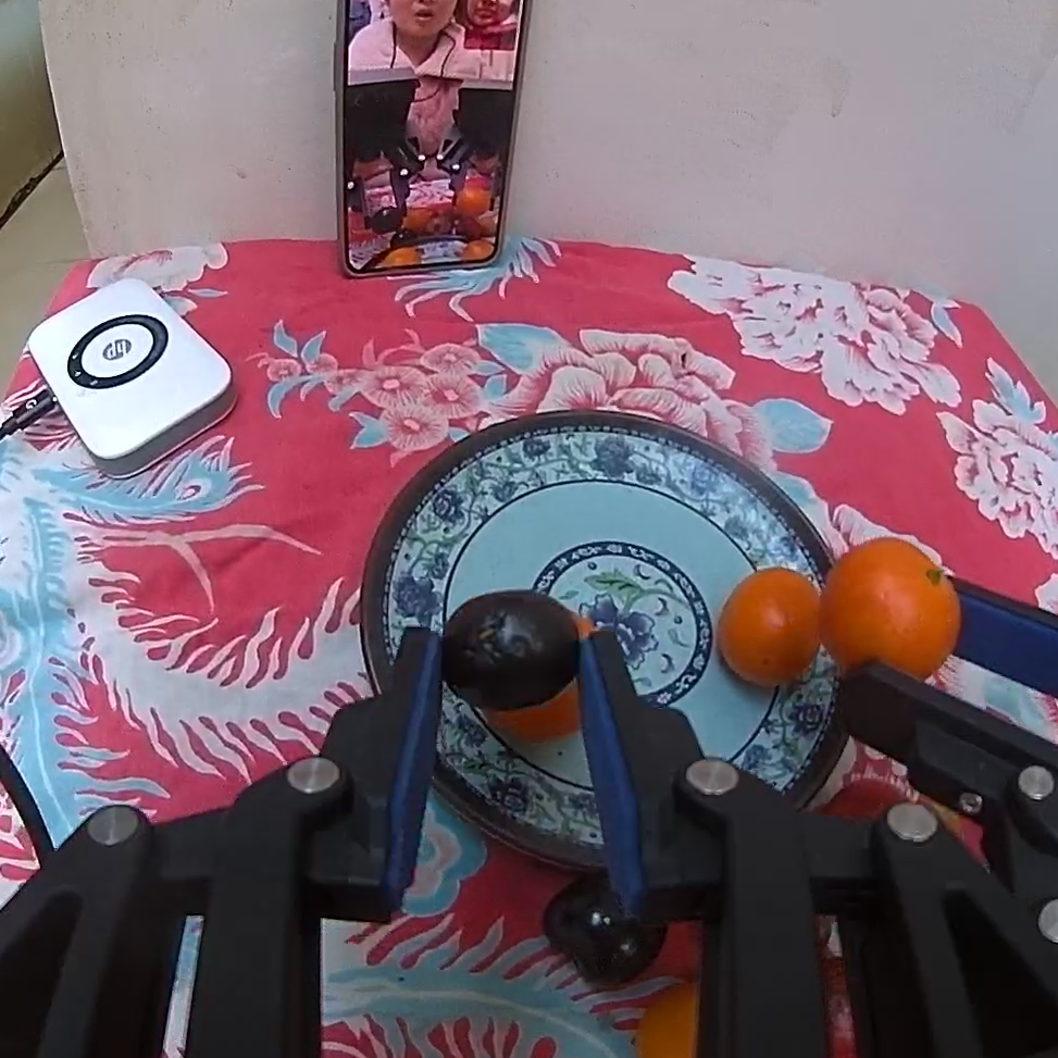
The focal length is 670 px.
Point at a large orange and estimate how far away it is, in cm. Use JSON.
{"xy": [891, 606], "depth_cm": 11.6}
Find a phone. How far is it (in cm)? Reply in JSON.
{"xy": [439, 95], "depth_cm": 23.6}
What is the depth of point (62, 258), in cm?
120.8
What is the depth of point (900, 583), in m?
0.117
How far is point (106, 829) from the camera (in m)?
0.062
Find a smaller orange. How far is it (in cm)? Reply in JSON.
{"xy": [771, 627], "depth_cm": 16.6}
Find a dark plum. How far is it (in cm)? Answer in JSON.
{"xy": [512, 646], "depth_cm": 11.6}
